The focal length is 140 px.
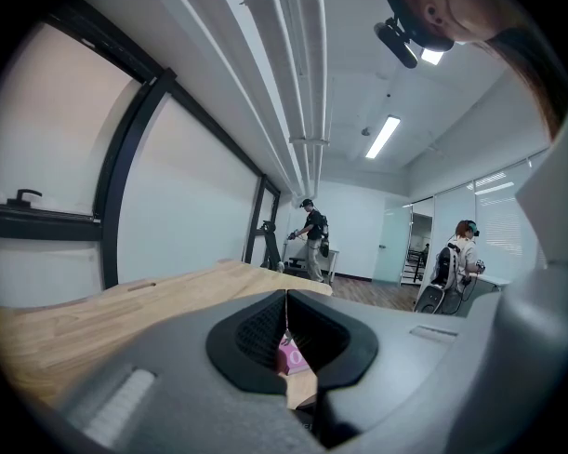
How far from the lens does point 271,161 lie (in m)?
1.590

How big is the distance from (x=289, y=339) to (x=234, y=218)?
1.527 meters

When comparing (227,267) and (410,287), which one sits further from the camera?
(410,287)

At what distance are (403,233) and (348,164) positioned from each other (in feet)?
8.246

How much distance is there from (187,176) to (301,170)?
176.0 centimetres

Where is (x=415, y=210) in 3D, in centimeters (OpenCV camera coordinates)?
(370.2, -43.3, 307.8)

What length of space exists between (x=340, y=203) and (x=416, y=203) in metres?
2.228

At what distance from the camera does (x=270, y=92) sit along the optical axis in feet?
2.646

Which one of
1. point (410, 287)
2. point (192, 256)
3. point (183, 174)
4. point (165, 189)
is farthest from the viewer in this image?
point (410, 287)

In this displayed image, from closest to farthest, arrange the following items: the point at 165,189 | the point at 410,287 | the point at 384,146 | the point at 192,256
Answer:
the point at 165,189, the point at 192,256, the point at 384,146, the point at 410,287

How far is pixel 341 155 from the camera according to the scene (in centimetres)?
352.8

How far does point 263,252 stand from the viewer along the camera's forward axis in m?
2.750

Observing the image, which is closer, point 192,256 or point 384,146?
point 192,256

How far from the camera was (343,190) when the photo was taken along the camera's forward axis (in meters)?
3.618

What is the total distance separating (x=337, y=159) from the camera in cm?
369.9

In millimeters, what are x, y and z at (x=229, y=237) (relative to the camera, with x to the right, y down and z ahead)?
(-659, 131, 1623)

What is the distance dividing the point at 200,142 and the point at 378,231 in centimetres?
411.2

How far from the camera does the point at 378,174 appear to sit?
3.441 metres

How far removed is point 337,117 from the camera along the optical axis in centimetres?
219.6

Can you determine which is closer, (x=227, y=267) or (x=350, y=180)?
(x=227, y=267)

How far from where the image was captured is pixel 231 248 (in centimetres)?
173.7

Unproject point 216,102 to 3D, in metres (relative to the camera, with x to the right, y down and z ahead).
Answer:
(-0.474, -0.854, 0.714)

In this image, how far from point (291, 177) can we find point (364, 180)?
2.410 m
